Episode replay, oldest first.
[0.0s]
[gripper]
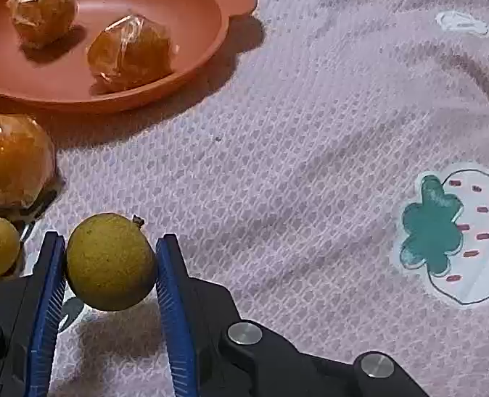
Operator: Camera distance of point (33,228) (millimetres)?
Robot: 154 millimeters
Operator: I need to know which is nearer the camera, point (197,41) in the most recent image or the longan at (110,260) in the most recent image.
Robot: the longan at (110,260) in the most recent image
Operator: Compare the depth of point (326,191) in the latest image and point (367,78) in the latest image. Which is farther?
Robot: point (367,78) in the latest image
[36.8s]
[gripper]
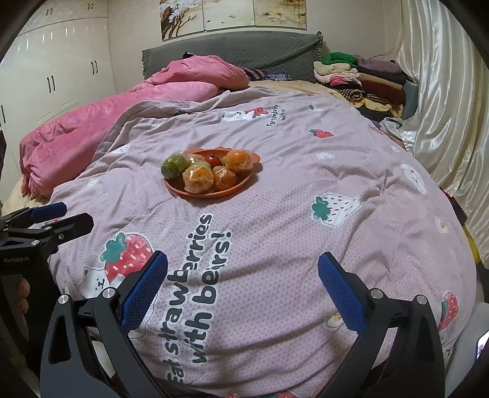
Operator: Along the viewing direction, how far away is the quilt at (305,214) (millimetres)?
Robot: 228 millimeters
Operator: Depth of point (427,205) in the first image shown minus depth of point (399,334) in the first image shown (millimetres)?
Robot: 25 millimeters
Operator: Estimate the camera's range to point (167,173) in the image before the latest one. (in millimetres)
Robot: 166 millimeters
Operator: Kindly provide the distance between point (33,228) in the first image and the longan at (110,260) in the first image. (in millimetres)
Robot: 67 millimeters
